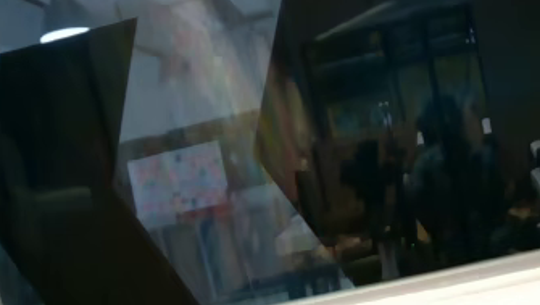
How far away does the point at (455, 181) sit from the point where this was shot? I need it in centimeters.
63.8

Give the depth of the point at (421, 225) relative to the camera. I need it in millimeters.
646

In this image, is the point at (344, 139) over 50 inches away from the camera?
no

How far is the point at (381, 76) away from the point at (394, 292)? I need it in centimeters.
27.4

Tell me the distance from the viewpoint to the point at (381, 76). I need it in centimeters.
65.1

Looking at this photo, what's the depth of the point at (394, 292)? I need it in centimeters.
64.8

